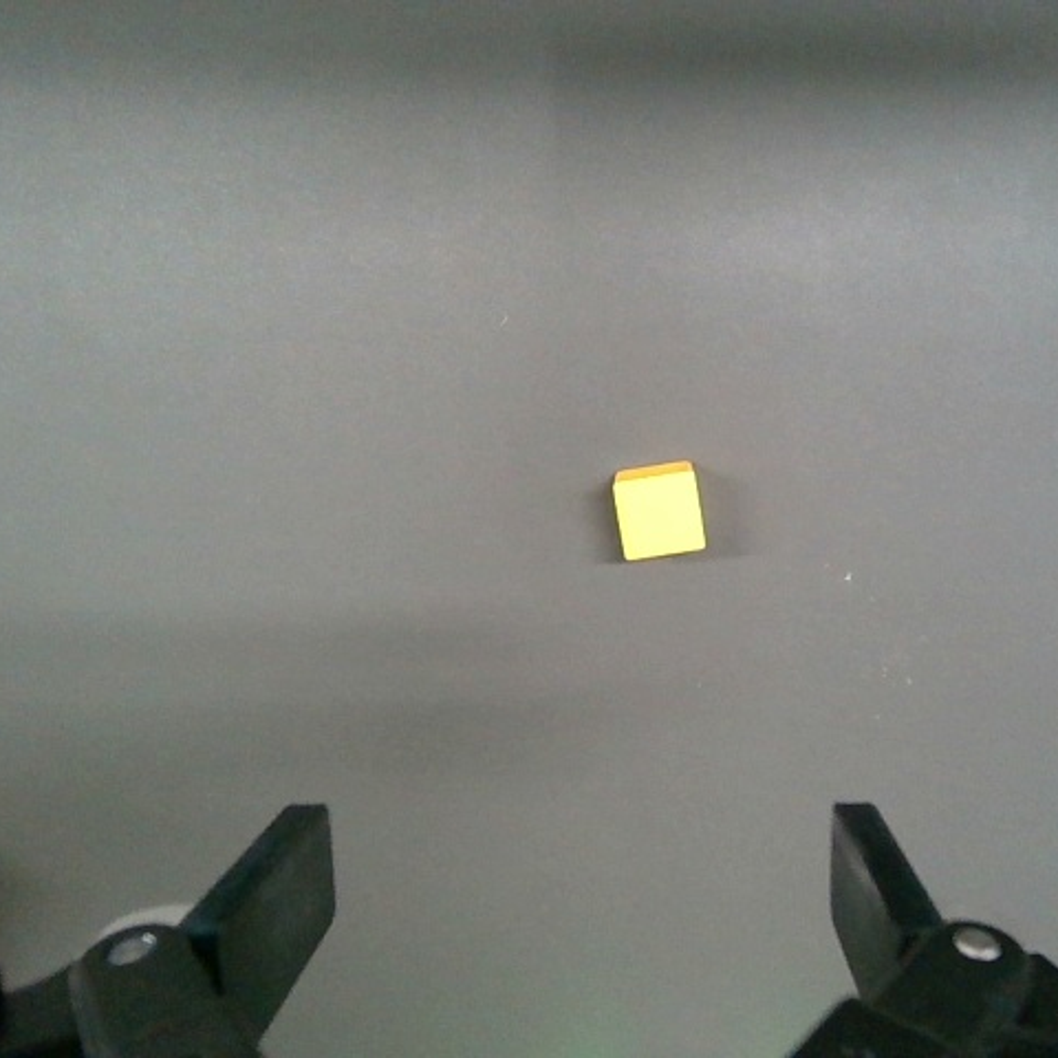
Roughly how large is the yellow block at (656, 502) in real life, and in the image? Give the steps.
Real size ≈ 5.6 cm
Endpoints: (651, 465), (665, 554)
Size in the image = √((665 - 651)² + (554 - 465)²) = 90 px
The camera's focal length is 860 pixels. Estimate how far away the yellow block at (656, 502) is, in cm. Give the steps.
Distance = focal length × real size / size in the image = 860 × 5.6 / 90 = 53.5 cm
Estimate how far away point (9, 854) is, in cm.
63.4
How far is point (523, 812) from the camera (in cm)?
61.6
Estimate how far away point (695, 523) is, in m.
0.52
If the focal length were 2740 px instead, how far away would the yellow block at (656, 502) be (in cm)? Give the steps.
Distance = focal length × real size / size in the image = 2740 × 5.6 / 90 = 170.5 cm
